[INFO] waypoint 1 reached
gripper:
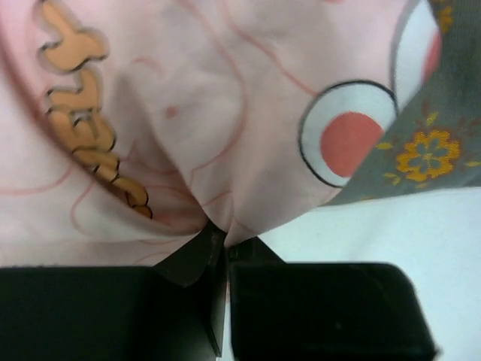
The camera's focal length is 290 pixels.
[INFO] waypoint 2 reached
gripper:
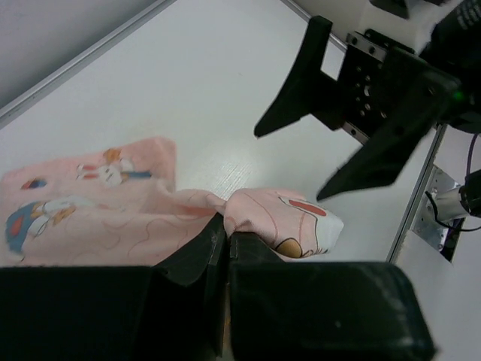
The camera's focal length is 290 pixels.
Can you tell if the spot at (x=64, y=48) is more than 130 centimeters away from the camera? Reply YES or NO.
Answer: NO
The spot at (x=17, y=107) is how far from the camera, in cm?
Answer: approx. 48.1 centimeters
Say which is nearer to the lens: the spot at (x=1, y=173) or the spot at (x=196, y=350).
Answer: the spot at (x=196, y=350)
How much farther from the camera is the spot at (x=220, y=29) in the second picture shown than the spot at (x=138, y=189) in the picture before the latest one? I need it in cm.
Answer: 50.7 centimeters
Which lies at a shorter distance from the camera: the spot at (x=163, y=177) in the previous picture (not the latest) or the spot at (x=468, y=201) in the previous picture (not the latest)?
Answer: the spot at (x=163, y=177) in the previous picture (not the latest)
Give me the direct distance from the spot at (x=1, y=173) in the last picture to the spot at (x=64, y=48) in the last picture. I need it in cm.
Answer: approx. 25.4 centimeters
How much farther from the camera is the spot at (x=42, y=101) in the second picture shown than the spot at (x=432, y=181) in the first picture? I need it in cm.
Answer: 32.1 centimeters
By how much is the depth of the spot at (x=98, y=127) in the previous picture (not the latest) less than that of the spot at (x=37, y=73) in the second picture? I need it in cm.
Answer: 38.9 centimeters
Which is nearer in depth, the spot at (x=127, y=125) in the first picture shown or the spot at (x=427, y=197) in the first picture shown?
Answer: the spot at (x=127, y=125) in the first picture shown
